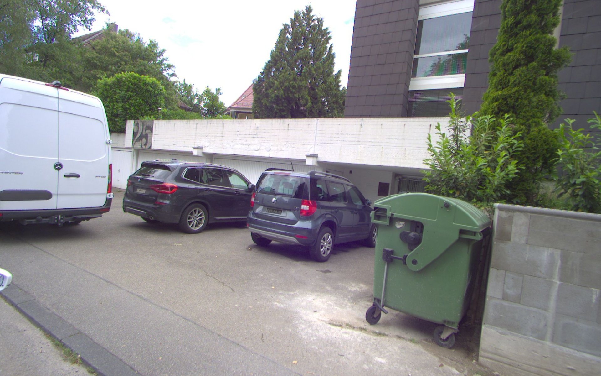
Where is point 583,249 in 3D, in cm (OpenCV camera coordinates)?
(225, 41, 247)

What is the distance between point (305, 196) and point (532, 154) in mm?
3424

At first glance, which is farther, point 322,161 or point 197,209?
point 322,161

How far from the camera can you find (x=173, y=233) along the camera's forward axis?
7.08 metres

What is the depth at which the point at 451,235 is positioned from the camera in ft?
9.32

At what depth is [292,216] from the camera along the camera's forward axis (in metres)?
5.71

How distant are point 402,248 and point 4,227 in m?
7.62

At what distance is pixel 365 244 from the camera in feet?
27.4

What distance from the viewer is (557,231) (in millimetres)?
2552

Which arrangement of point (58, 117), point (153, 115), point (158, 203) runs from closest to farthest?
point (58, 117) → point (158, 203) → point (153, 115)

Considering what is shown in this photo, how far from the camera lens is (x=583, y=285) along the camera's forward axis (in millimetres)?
2456

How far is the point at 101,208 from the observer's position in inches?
234

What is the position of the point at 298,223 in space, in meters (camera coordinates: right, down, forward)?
(-0.06, 0.47, 5.61)

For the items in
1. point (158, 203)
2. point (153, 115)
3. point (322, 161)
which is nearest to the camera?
point (158, 203)

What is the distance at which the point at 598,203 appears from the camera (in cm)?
372

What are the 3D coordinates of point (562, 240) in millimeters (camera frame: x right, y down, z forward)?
(2146, 347, 2542)

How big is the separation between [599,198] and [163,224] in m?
8.49

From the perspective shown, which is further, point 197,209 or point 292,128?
point 292,128

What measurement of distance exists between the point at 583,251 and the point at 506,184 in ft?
5.65

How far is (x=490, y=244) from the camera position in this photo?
11.1ft

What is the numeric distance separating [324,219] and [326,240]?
1.57ft

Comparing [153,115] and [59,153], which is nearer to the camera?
[59,153]

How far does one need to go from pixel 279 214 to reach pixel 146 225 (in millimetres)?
3873
